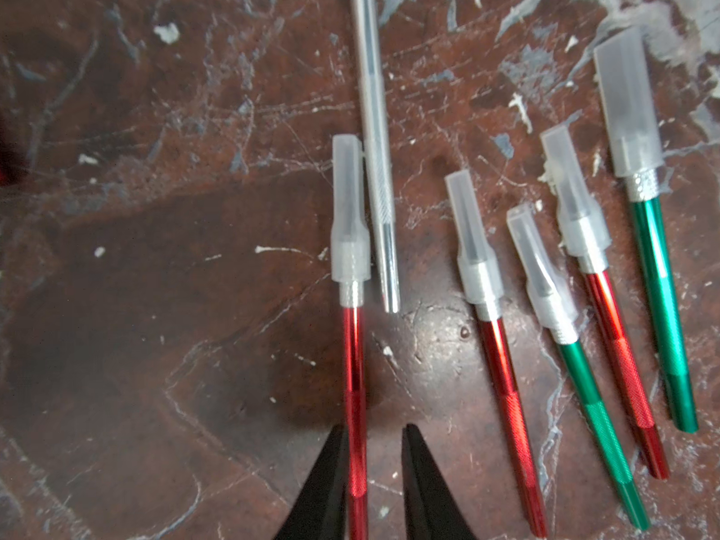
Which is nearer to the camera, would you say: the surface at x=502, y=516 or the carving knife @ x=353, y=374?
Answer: the carving knife @ x=353, y=374
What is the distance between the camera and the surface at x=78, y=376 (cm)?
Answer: approximately 10.5 cm
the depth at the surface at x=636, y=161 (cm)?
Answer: approximately 9.3 cm
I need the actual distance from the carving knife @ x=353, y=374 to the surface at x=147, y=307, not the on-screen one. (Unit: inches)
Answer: approximately 2.8 in
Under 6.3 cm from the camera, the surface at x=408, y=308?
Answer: nope
